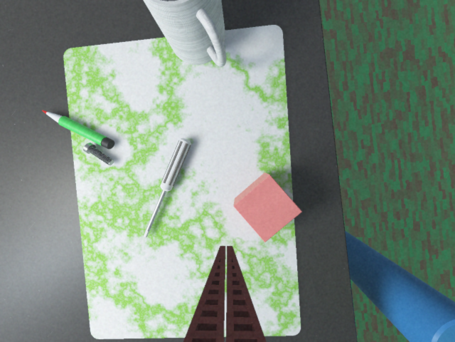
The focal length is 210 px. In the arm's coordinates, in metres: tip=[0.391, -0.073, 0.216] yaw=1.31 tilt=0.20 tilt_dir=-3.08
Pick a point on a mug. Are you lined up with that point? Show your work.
Mug: at (190, 30)
Going straight down, the gripper lands at: (232, 209)
Offset right in the image: about -0.045 m
Offset up in the image: about 0.204 m
Image right, in the arm's axes = (cos(yaw), sin(yaw)) = (cos(1.31), sin(1.31)) = (0.258, 0.966)
Image up, in the arm's axes = (-sin(yaw), cos(yaw)) = (-0.966, 0.258)
Move = offset right * image right + offset up * image up = -0.045 * (0.258, 0.966) + 0.204 * (-0.966, 0.258) = (-0.209, 0.009) m
Goal = tip + move = (0.391, -0.073) + (-0.209, 0.009) = (0.182, -0.064) m
Distance to move = sqrt((-0.209)^2 + 0.009^2) = 0.209 m
Lined up (within 0.02 m)? 0.209 >= 0.02, so no
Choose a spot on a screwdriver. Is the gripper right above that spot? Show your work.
Screwdriver: at (170, 175)
Going straight down, the gripper lands at: (232, 209)
Offset right in the image: about -0.085 m
Offset up in the image: about 0.048 m
Image right, in the arm's axes = (cos(yaw), sin(yaw)) = (cos(1.31), sin(1.31)) = (0.258, 0.966)
Image up, in the arm's axes = (-sin(yaw), cos(yaw)) = (-0.966, 0.258)
Move = offset right * image right + offset up * image up = -0.085 * (0.258, 0.966) + 0.048 * (-0.966, 0.258) = (-0.068, -0.070) m
Goal = tip + move = (0.391, -0.073) + (-0.068, -0.070) = (0.323, -0.143) m
Distance to move = sqrt((-0.068)^2 + (-0.070)^2) = 0.098 m
Lined up (within 0.02 m)? 0.098 >= 0.02, so no
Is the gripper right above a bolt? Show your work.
Bolt: at (97, 153)
Going straight down, the gripper lands at: (232, 209)
Offset right in the image: about -0.193 m
Offset up in the image: about 0.077 m
Image right, in the arm's axes = (cos(yaw), sin(yaw)) = (cos(1.31), sin(1.31)) = (0.258, 0.966)
Image up, in the arm's axes = (-sin(yaw), cos(yaw)) = (-0.966, 0.258)
Move = offset right * image right + offset up * image up = -0.193 * (0.258, 0.966) + 0.077 * (-0.966, 0.258) = (-0.124, -0.167) m
Goal = tip + move = (0.391, -0.073) + (-0.124, -0.167) = (0.267, -0.240) m
Distance to move = sqrt((-0.124)^2 + (-0.167)^2) = 0.208 m
Lined up (within 0.02 m)? 0.208 >= 0.02, so no
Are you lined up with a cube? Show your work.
Cube: at (266, 206)
Going straight down, the gripper lands at: (232, 209)
Offset right in the image: about 0.040 m
Offset up in the image: about 0.017 m
Image right, in the arm's axes = (cos(yaw), sin(yaw)) = (cos(1.31), sin(1.31)) = (0.258, 0.966)
Image up, in the arm's axes = (-sin(yaw), cos(yaw)) = (-0.966, 0.258)
Move = offset right * image right + offset up * image up = 0.040 * (0.258, 0.966) + 0.017 * (-0.966, 0.258) = (-0.006, 0.043) m
Goal = tip + move = (0.391, -0.073) + (-0.006, 0.043) = (0.385, -0.030) m
Distance to move = sqrt((-0.006)^2 + 0.043^2) = 0.043 m
Lined up (within 0.02 m)? 0.043 >= 0.02, so no
